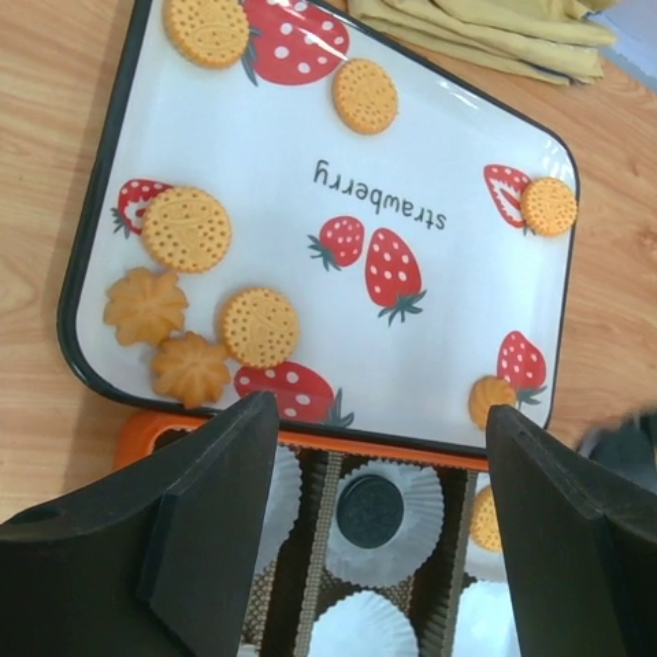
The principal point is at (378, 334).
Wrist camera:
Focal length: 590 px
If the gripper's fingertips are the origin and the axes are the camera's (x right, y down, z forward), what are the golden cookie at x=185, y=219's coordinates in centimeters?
(-10.6, -8.2, 17.6)
